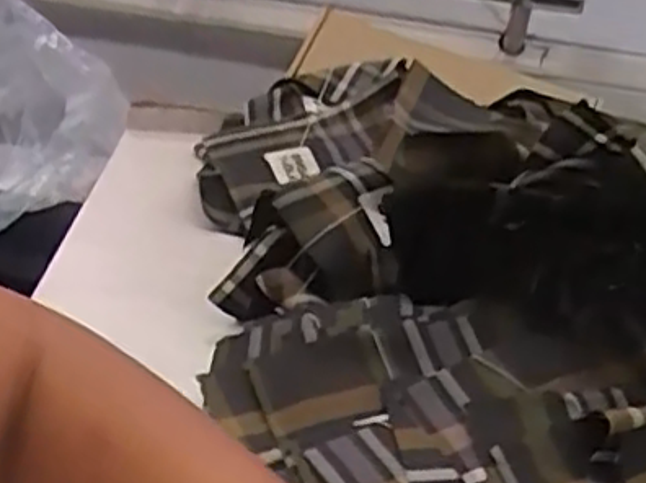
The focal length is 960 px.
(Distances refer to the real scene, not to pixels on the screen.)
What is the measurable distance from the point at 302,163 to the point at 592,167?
206 mm

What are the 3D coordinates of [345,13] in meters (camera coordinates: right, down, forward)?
(0.030, -0.313, 1.329)

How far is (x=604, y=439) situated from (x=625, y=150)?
19.7 centimetres

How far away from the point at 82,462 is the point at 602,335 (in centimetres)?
29.1

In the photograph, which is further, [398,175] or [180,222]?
[180,222]

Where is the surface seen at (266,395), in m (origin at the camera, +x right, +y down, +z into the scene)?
(-0.026, 0.072, 0.447)

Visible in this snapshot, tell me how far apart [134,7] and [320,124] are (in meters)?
0.767

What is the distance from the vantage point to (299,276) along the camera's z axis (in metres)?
0.532

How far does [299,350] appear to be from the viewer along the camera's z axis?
1.546 feet

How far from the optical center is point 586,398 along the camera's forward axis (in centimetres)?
46.0

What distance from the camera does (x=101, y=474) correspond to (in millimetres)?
313

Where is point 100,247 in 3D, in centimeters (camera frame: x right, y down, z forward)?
(-15.3, 0.4, 65.8)

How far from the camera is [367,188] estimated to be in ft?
1.904

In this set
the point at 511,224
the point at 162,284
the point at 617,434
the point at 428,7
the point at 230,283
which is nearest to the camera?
the point at 617,434

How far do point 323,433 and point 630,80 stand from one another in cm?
107.1

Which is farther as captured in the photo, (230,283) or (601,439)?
(230,283)

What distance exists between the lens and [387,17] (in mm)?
1317

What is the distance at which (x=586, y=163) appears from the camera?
0.568m

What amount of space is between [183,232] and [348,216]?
0.151 m

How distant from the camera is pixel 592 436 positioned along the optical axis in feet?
1.446

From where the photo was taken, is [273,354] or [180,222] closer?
[273,354]

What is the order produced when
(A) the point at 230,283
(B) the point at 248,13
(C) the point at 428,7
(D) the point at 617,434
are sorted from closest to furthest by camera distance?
(D) the point at 617,434, (A) the point at 230,283, (C) the point at 428,7, (B) the point at 248,13

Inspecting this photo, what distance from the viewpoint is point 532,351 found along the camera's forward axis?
486mm
